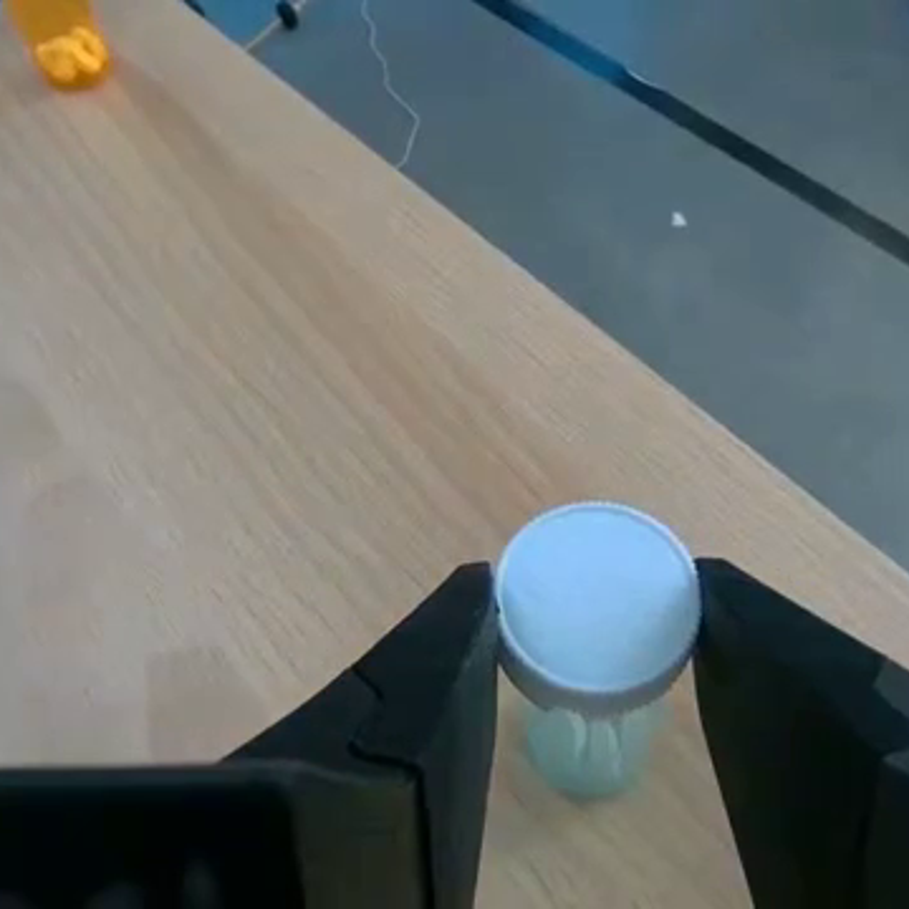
Scanning the photo from top to bottom, which of the white cap at <594, 566> or the orange bottle at <79, 66> would you reach last?
Answer:
the white cap
Reading the image from its top edge downward, does the white cap at <594, 566> come before the orange bottle at <79, 66>?
Answer:
no
If this photo were rotated a quarter turn counterclockwise, would the orange bottle at <79, 66> end up below or above the white cap at <594, 566>?
Answer:
below
Which half of the photo could you skip when looking for the white cap at <594, 566>, left or right?
Answer:
left
Does the white cap at <594, 566> fail to be nearer the lens than the orange bottle at <79, 66>?
Answer:
no
